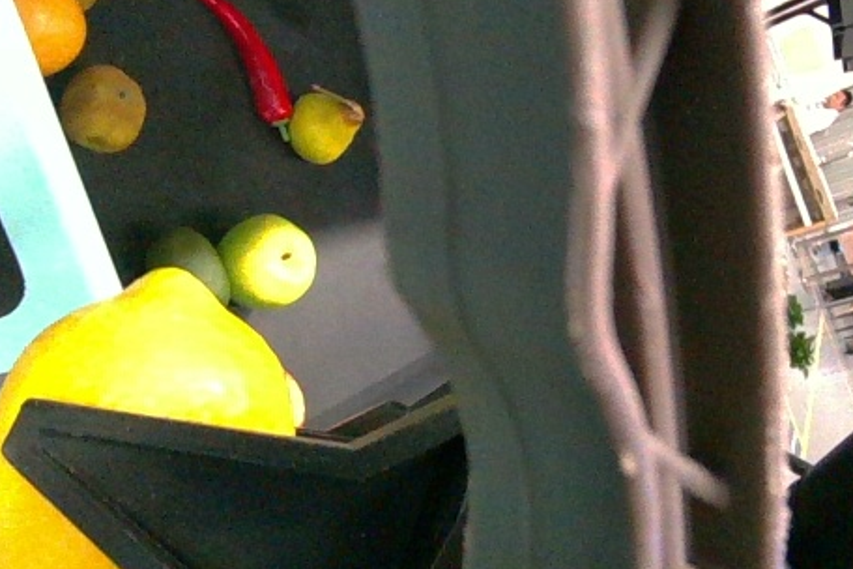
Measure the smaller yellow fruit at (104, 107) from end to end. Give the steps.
True span ≈ 6.1 cm
Edge pixels: (84, 147), (122, 72)
Apparent span = sqrt((122 - 84)^2 + (147 - 72)^2) = 84 px
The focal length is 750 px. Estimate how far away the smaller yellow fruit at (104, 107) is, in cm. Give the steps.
Distance = focal length * true span / apparent span = 750 * 6.1 / 84 = 54.5 cm
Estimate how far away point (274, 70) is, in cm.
71.6
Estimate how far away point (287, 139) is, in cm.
73.3
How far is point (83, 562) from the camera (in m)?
0.131
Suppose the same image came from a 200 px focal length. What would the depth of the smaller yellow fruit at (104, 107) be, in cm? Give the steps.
Distance = focal length * true span / apparent span = 200 * 6.1 / 84 = 14.5 cm
